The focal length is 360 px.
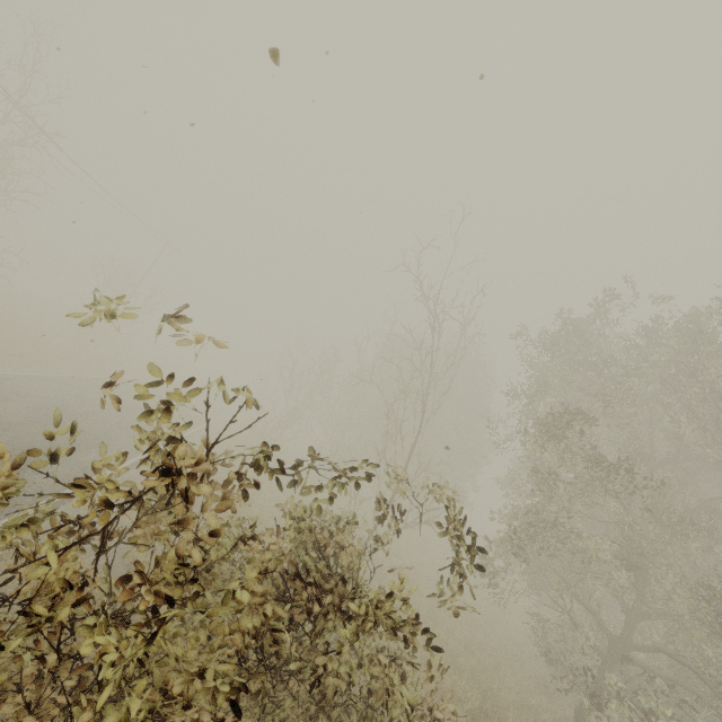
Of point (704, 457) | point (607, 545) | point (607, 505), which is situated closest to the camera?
point (607, 505)

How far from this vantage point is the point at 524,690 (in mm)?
13547

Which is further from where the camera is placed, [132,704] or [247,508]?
[247,508]

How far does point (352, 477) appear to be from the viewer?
11.4 feet

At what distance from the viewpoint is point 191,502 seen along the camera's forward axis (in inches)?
83.4

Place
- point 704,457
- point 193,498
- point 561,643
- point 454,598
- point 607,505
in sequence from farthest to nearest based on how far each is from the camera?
point 561,643
point 704,457
point 607,505
point 454,598
point 193,498

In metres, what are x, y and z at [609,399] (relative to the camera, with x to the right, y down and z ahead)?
(7.71, 1.21, 11.20)

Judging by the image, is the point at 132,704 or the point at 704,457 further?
the point at 704,457

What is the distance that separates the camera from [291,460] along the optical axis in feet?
99.9

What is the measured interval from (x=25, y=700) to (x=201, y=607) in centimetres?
159

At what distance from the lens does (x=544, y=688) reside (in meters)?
14.1

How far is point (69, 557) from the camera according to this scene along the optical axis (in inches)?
83.7

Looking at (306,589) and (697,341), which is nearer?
(306,589)

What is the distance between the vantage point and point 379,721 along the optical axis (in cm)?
480

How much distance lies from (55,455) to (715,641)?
14.1 meters

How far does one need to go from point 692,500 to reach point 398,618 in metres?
14.9

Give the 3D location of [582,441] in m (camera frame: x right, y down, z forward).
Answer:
(7.29, 2.65, 11.88)

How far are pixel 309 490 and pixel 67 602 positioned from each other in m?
1.84

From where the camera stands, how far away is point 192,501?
6.94 ft

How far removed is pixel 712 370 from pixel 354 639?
1201cm

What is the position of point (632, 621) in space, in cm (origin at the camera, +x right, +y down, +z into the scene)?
(874, 837, 1162)
